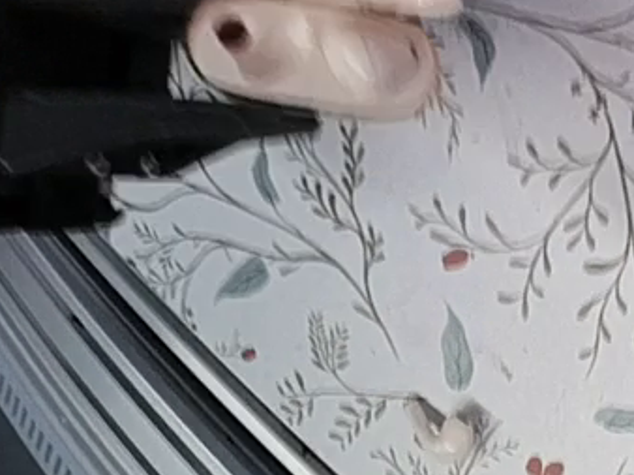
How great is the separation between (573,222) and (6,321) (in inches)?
13.67

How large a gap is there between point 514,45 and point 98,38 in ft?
0.448

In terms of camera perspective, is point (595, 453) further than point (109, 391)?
No

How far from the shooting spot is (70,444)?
1.154ft

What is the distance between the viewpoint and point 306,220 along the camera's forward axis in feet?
0.845

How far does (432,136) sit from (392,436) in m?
0.114

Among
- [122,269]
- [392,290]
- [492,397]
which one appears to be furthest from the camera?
[122,269]

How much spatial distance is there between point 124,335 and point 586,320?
0.230m

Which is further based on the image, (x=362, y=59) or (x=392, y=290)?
(x=392, y=290)

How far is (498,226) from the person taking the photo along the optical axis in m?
0.215

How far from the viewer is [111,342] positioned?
331 mm

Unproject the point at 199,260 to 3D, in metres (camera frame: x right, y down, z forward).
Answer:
(-0.054, 0.010, 0.291)

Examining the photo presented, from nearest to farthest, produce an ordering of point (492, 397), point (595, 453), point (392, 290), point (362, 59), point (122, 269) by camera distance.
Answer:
point (362, 59)
point (595, 453)
point (492, 397)
point (392, 290)
point (122, 269)

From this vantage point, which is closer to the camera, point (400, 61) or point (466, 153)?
point (400, 61)

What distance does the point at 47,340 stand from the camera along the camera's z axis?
36.4 centimetres

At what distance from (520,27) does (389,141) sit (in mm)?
65

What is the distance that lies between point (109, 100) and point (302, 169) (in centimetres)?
12.2

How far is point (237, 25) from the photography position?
0.128 metres

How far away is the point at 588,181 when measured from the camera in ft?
0.646

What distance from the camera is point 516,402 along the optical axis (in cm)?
21.1

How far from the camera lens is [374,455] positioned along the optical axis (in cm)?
24.3

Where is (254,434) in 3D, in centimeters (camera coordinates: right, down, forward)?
(-2.8, 8.8, 27.7)

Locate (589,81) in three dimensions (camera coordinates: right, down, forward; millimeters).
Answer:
(90, -51, 195)
